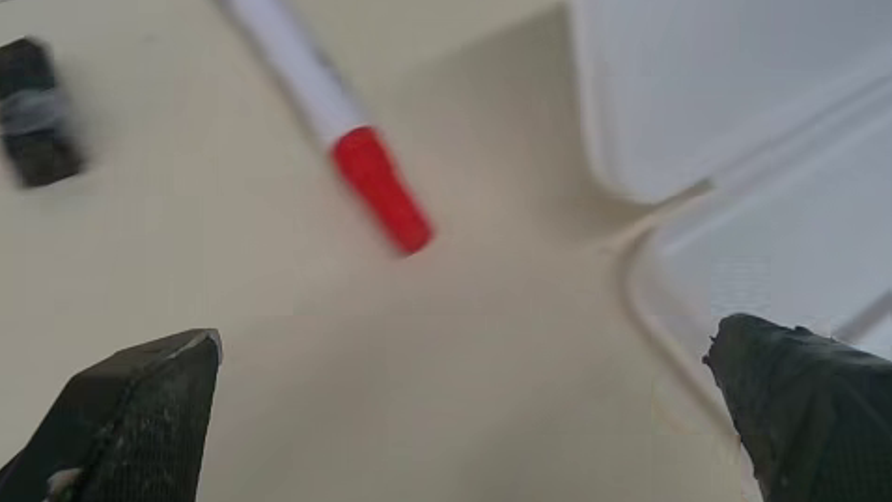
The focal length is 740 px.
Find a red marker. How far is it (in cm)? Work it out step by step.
Pixel: (303, 77)
Opposite edges: (284, 93), (328, 62)
Apparent size = √((328 - 284)² + (93 - 62)²) = 54 px
True size ≈ 1.6 cm
Distance from the camera = focal length · true size / apparent size = 740 · 1.6 / 54 = 21.9 cm
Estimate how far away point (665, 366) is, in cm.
17.5
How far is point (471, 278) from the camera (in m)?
0.185
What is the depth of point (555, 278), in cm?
18.7
